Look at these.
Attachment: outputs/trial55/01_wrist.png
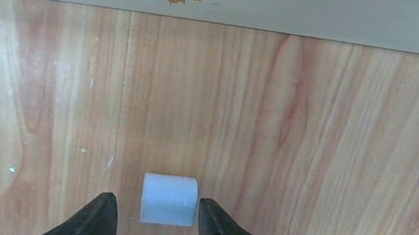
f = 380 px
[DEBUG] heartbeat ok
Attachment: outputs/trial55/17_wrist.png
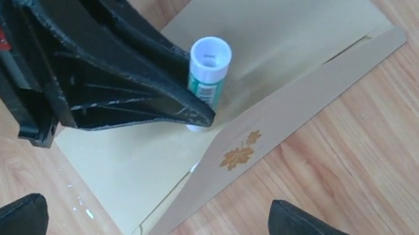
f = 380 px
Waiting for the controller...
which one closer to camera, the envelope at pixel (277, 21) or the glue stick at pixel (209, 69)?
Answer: The glue stick.
